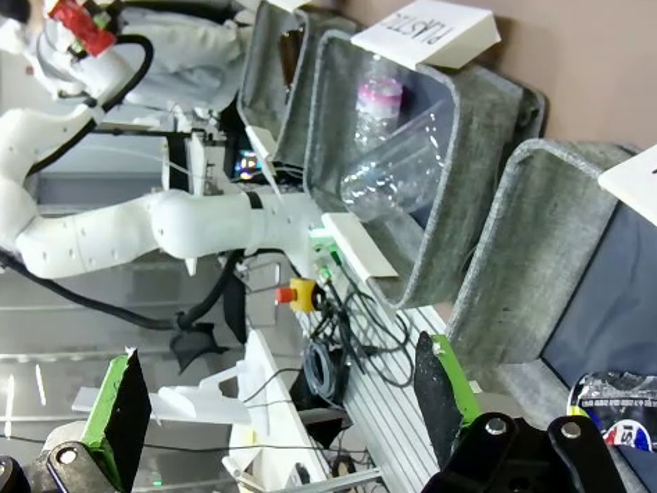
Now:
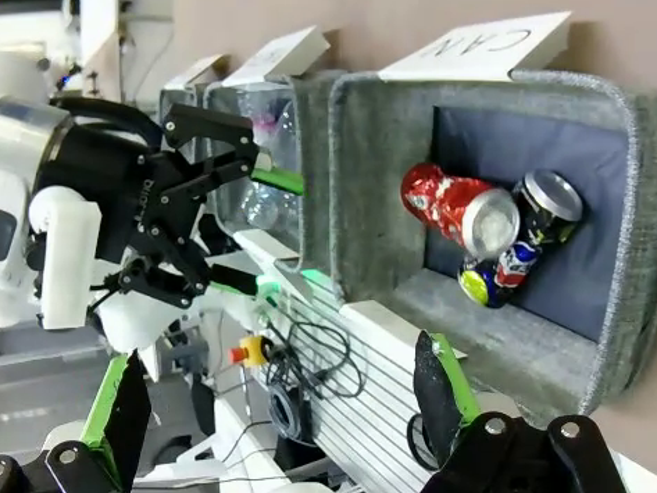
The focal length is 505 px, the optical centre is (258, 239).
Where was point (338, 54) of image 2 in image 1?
[503, 52]
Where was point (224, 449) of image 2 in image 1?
[250, 382]
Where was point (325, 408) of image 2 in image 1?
[365, 383]
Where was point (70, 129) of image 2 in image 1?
moved
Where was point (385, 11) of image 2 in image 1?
[589, 34]
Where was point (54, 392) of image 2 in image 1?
hidden
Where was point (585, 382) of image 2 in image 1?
out of view
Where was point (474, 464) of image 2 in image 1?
on the gripper
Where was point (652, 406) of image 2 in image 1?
out of view
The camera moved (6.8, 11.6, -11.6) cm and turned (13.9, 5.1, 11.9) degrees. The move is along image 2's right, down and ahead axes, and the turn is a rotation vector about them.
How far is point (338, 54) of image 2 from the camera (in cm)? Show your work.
Match in image 1: (503, 52)
Lens distortion: too large to triangulate
Depth by eye ≈ 58.5 cm
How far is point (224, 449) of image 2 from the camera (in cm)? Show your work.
Match in image 1: (250, 382)
Lens distortion: too large to triangulate
Depth by eye ≈ 123.1 cm
